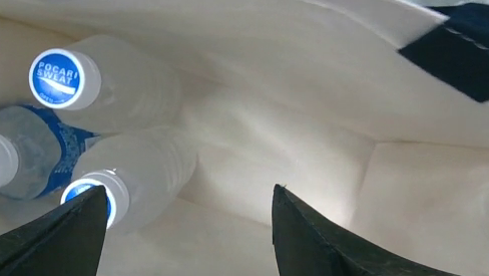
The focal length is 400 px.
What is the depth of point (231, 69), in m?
0.341
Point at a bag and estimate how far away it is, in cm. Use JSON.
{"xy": [304, 98], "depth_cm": 34.4}
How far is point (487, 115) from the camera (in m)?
0.164
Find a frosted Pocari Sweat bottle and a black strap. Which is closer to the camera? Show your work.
Frosted Pocari Sweat bottle: pixel (23, 156), depth ≈ 22.7 cm
Black strap: pixel (466, 52), depth ≈ 13.5 cm
Comparison: 13.5 < 22.7
Closer to the camera: black strap
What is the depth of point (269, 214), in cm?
39.5
